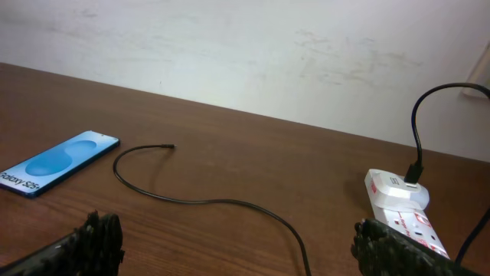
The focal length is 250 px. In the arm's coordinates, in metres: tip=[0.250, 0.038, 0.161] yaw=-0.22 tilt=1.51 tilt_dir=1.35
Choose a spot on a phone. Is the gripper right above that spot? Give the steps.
Phone: at (27, 179)
Going straight down, the gripper lands: below the image
Offset right in the image ≈ -0.271 m
Offset up in the image ≈ 0.190 m
Image right, in the arm's axes = (cos(yaw), sin(yaw)) = (cos(-0.22), sin(-0.22)) = (0.976, -0.218)
Image up, in the arm's axes = (-sin(yaw), cos(yaw)) = (0.218, 0.976)
Move = offset right * image right + offset up * image up = -0.271 * (0.976, -0.218) + 0.190 * (0.218, 0.976) = (-0.223, 0.245) m
Goal = tip + move = (0.250, 0.038) + (-0.223, 0.245) = (0.027, 0.283) m
Length of the move = sqrt((-0.223)^2 + 0.245^2) = 0.331 m
Lined up (within 0.02 m)? 0.331 >= 0.02, so no
